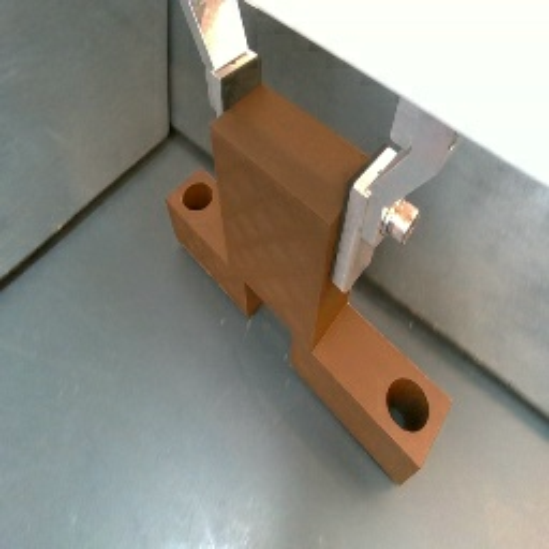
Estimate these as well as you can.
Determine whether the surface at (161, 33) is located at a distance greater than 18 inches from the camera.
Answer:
No.
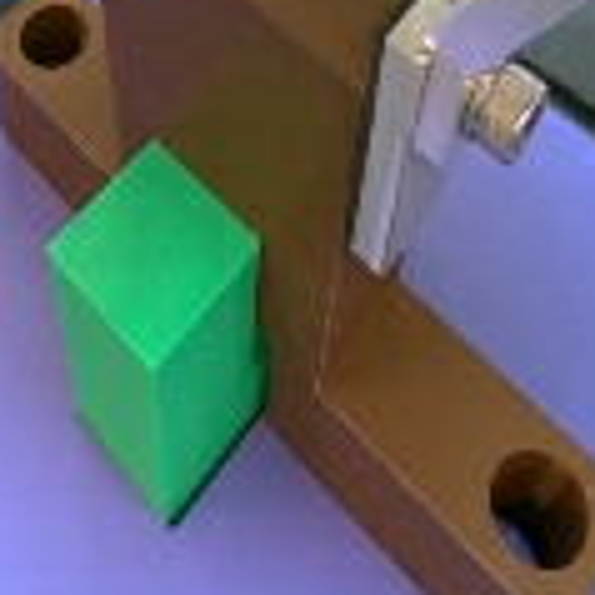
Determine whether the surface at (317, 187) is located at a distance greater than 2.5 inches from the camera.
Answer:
Yes.
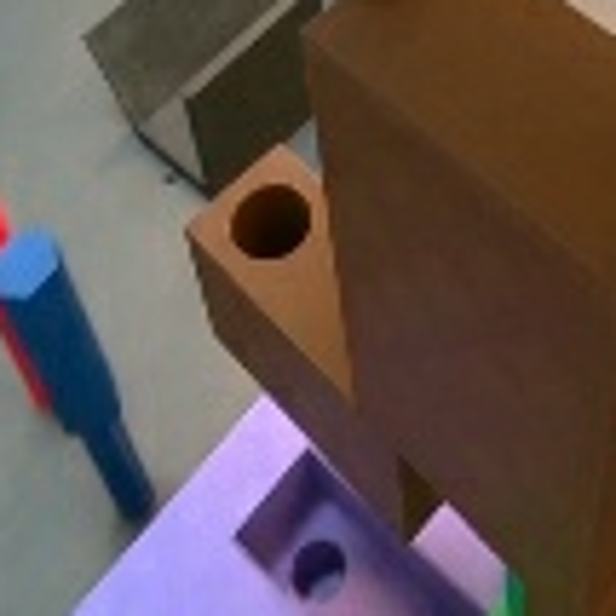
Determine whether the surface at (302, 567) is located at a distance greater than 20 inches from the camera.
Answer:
No.
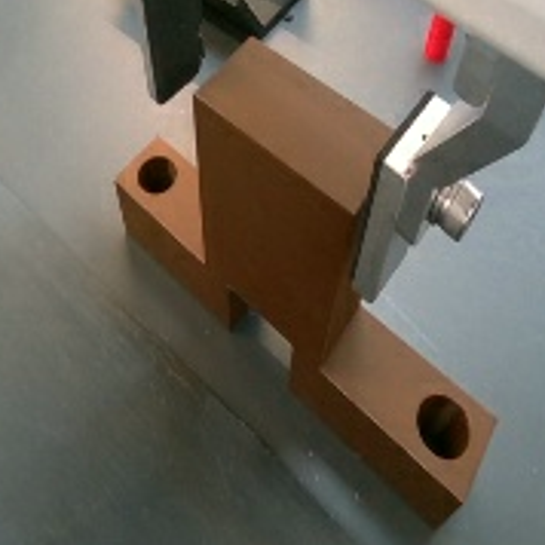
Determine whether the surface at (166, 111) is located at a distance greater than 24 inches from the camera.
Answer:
No.
